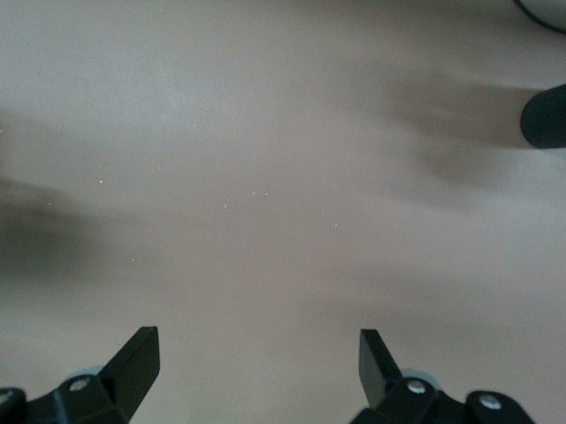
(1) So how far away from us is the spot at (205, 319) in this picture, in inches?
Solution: 24.4in.
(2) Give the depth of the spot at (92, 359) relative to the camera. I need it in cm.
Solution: 63.7cm.
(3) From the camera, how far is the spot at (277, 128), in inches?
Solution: 22.5in.
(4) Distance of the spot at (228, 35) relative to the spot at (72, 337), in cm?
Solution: 60.9cm.
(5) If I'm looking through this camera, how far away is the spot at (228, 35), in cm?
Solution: 55.2cm.
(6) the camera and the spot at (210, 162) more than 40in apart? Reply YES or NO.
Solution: NO.
